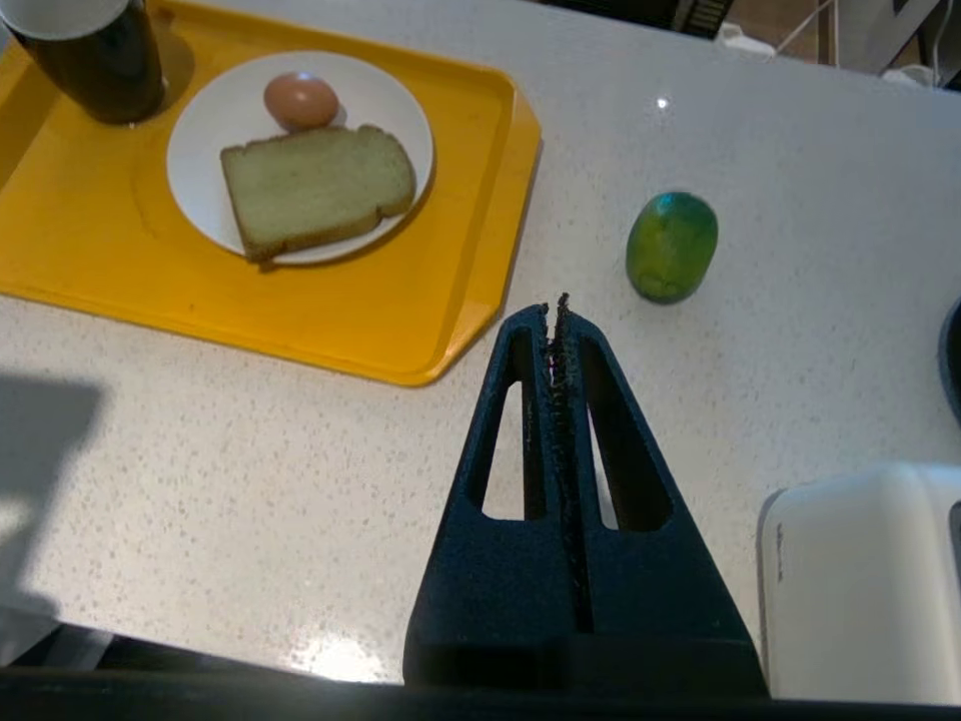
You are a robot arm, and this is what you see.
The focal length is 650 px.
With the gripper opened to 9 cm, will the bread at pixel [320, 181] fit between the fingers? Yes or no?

No.

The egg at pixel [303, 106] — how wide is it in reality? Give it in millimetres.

Maybe 54 mm.

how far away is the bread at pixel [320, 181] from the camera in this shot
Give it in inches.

Approximately 19.1 in.

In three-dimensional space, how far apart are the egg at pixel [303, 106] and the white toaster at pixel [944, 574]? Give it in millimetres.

Close to 499 mm.

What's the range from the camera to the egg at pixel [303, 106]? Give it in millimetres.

It's about 496 mm away.

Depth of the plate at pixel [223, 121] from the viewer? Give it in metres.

Around 0.507 m.

